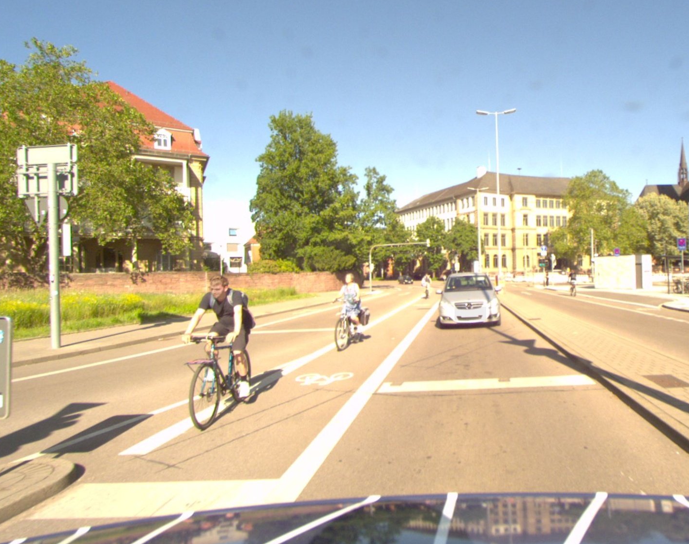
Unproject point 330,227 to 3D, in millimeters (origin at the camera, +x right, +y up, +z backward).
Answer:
(-1054, 5214, -54567)

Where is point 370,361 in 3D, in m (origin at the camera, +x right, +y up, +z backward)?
(0.61, -1.81, -9.04)

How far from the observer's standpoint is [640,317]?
13.2 meters

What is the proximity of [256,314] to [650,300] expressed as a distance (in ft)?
65.1

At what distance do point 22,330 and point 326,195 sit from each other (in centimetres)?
4523

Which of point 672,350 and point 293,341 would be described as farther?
point 293,341

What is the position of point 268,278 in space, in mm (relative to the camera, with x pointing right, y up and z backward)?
(-6575, -590, -45421)

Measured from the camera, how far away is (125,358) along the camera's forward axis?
1245 cm

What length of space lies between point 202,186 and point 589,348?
171 ft

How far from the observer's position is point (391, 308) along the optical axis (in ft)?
76.8

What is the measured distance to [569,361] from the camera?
675 cm

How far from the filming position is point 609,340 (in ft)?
27.4

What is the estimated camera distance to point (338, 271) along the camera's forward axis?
52800 millimetres

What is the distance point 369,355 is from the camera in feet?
32.1

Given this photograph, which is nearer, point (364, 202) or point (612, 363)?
point (612, 363)

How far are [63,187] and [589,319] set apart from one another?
601 inches

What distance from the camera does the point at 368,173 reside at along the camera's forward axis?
2225 inches

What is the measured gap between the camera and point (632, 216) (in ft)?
227

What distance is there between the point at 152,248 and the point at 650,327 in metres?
50.8

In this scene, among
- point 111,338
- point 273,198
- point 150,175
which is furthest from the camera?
point 273,198

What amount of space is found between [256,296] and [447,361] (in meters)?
25.1

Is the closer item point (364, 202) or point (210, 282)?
point (210, 282)

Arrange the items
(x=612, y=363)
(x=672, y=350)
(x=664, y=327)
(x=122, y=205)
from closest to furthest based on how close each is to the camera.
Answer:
1. (x=612, y=363)
2. (x=672, y=350)
3. (x=664, y=327)
4. (x=122, y=205)
